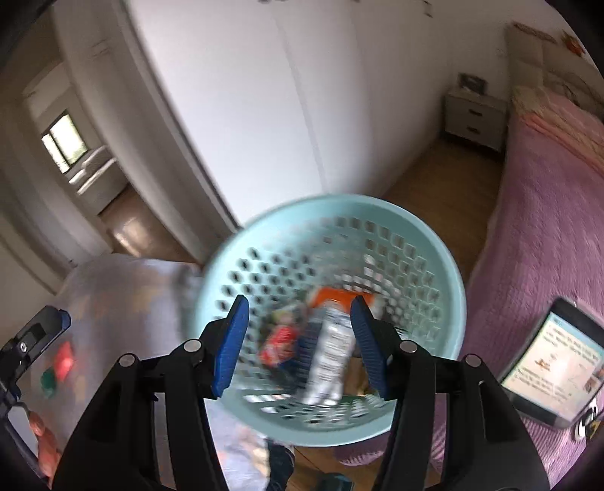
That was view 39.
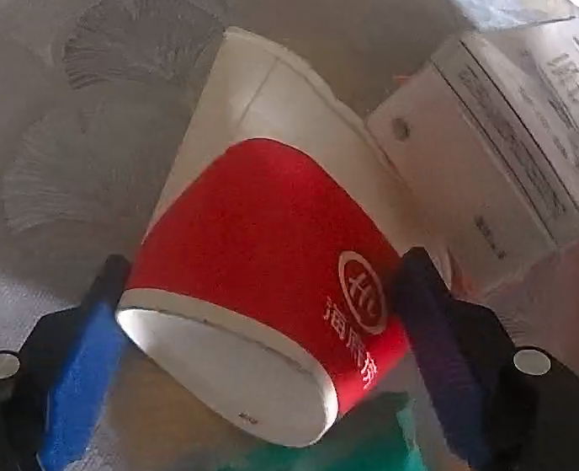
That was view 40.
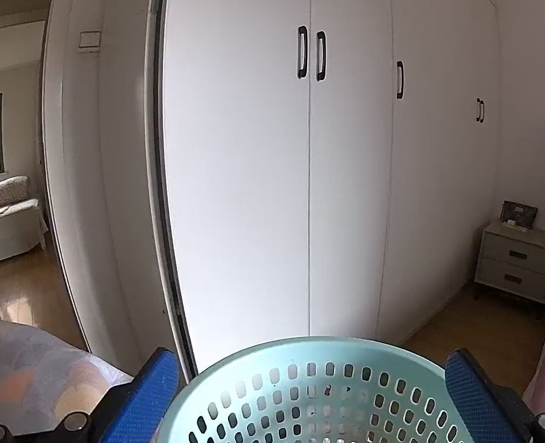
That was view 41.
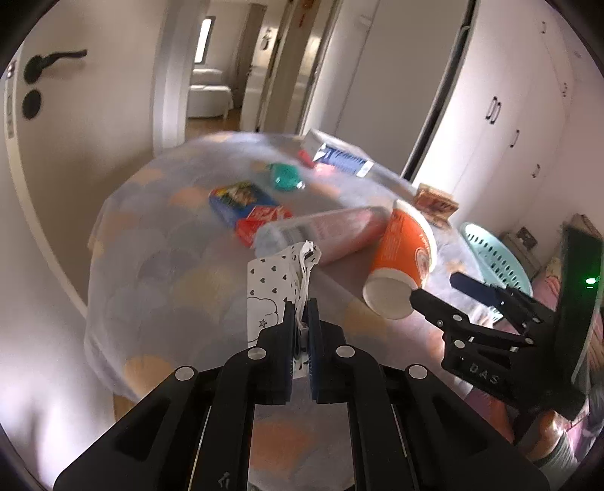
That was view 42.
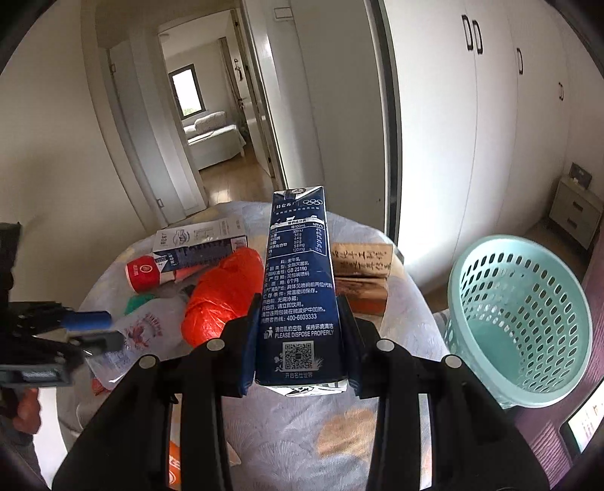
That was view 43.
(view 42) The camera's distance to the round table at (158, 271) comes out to 17.3 cm.
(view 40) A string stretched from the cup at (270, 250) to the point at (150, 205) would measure 5.0 cm.
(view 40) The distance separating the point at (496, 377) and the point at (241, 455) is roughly 6.9 cm.
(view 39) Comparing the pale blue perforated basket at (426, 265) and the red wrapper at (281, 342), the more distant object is the red wrapper.
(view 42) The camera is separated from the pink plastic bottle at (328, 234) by 20.0 cm.
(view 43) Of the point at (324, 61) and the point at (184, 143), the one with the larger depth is the point at (184, 143).
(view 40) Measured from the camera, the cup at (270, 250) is 10.1 cm away.
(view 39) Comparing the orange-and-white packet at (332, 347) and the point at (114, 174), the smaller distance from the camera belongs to the orange-and-white packet at (332, 347).
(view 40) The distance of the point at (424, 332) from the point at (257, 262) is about 3.6 cm.
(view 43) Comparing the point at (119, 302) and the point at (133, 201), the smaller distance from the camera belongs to the point at (119, 302).
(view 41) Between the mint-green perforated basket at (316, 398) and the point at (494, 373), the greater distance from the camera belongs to the point at (494, 373).
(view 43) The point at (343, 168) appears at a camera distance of 85.5 cm.
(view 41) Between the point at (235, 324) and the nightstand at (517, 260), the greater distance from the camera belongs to the nightstand at (517, 260).
